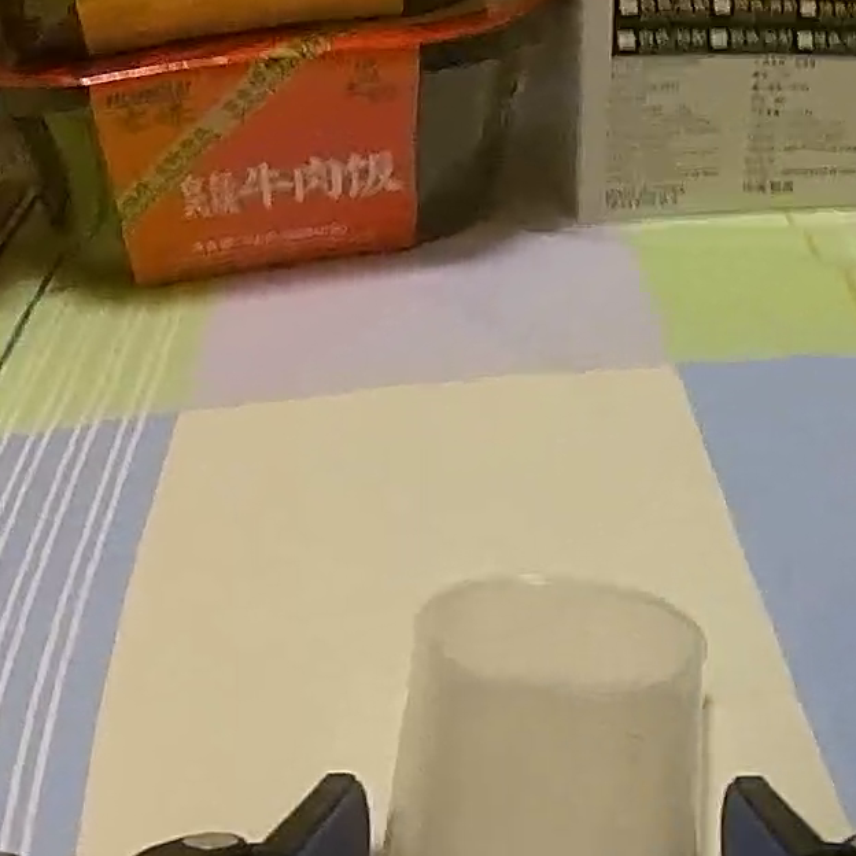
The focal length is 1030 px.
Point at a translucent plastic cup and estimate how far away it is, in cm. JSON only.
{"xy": [539, 851], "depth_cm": 13.6}
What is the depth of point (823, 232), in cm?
37.1
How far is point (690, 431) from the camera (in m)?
0.275
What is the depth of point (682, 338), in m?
0.310
